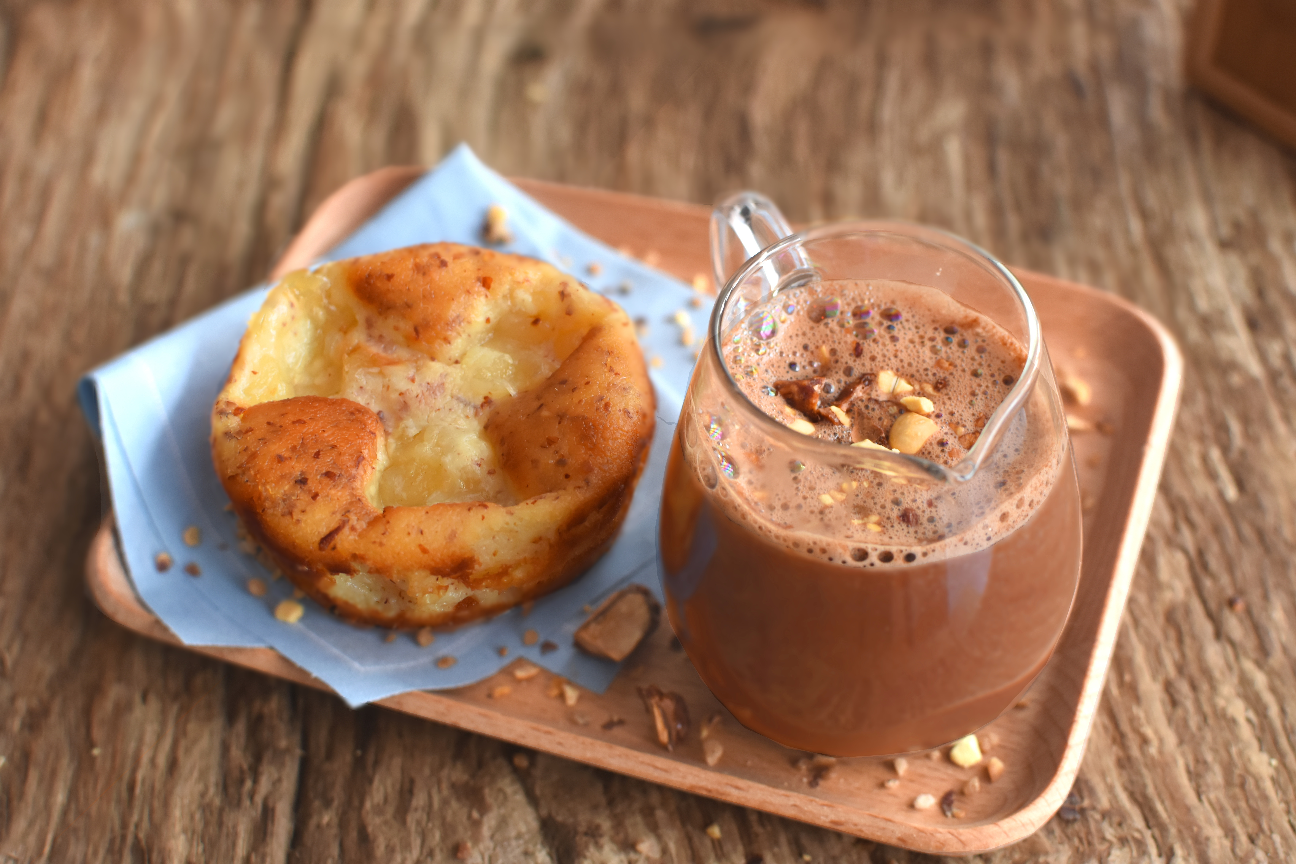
- Camera-wise, the golden brown crust or the clear glass mug, which is closer? Reply in plain English.
- Going with the clear glass mug.
- How far does the glass mug handle lie from the point of view of this shot in inches? Reply in plain English.
- Somewhere near 14.1 inches.
- I want the one farther from the camera, the wooden tray @ [756, 759] or the hot chocolate. Reply in plain English.
- The wooden tray, it's more distant.
- Quick one: is the hot chocolate under 6 inches wide? (Y/N)
- Y
- Distance of the clear glass mug @ [849, 586] relative to the wooden tray @ [756, 759] in inches? Reply in plain English.
- 2.4 inches or so.
- How much is the distance from the hot chocolate @ [875, 536] to the glass mug handle @ [750, 237] in inches? Reply in plain English.
- My estimate is 3.3 inches.
- Would the golden brown crust make it through a 2 inches-wide passage? (Y/N)
- N
